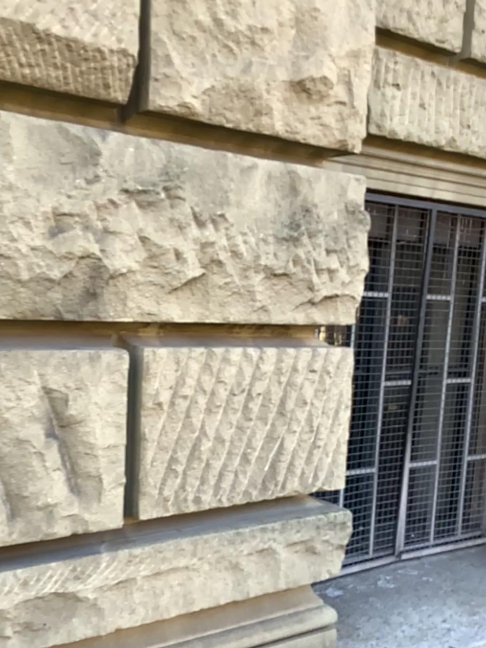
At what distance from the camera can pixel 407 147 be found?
3.08 m

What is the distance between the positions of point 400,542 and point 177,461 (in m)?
1.70

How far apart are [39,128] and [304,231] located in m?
0.79

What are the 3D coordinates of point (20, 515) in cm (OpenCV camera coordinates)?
(-51, 44, 181)

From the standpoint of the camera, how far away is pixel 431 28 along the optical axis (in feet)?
10.1

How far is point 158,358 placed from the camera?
2.06 m

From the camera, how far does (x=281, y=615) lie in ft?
7.79

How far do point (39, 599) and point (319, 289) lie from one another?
112 cm

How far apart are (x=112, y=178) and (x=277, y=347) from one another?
686 mm

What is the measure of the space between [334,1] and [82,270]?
1086 mm

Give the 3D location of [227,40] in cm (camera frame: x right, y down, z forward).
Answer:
(-4, -72, 211)

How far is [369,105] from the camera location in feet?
9.29

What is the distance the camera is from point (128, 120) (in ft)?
6.66

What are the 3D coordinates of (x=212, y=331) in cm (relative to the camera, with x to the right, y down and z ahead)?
(-8, 2, 217)

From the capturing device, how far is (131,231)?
76.0 inches

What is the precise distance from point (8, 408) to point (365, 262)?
5.48 feet

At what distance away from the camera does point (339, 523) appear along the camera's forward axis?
2.43 meters

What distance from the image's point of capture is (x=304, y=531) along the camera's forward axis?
2.33 metres
